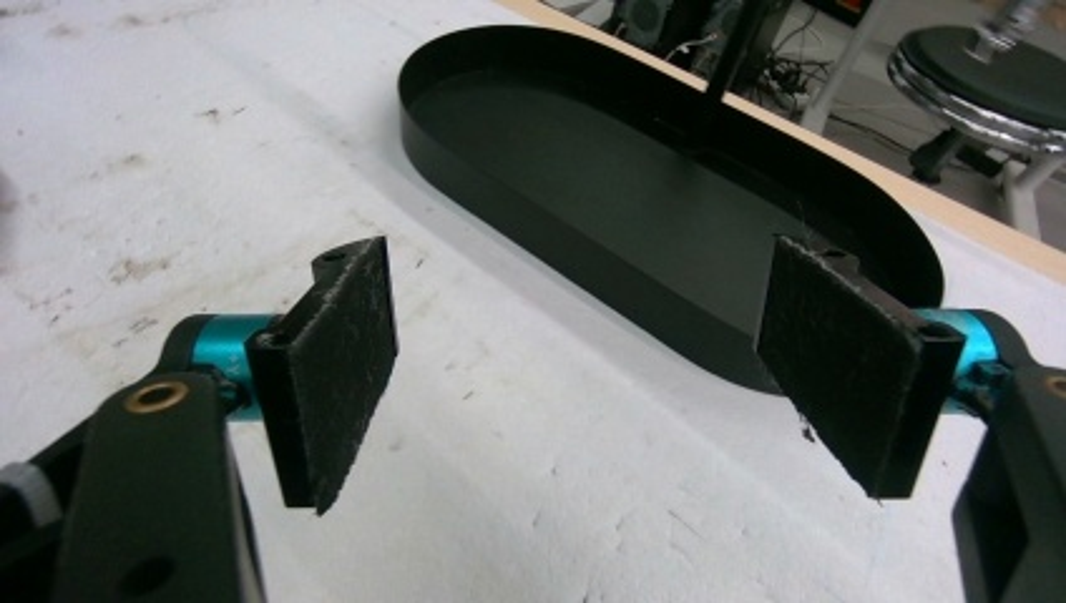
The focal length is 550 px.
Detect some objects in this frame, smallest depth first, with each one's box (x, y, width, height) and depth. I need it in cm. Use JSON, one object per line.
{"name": "black oval tray", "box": [400, 25, 543, 367], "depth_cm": 30.2}
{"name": "black round stool", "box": [887, 28, 179, 206], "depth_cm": 72.4}

